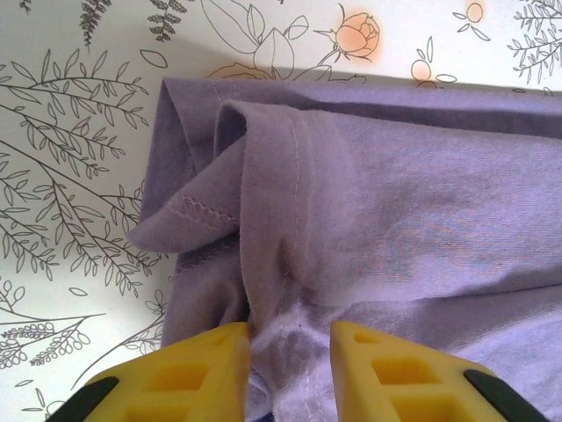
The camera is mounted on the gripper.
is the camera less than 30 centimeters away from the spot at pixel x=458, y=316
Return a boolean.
True
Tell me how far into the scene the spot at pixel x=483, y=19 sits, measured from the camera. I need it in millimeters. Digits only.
149
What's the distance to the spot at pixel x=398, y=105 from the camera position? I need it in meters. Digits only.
0.137
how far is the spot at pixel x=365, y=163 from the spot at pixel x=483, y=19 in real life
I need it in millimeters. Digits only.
96
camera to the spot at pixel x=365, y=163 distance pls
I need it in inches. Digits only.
4.6
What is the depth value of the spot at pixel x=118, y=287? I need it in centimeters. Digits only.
12.2
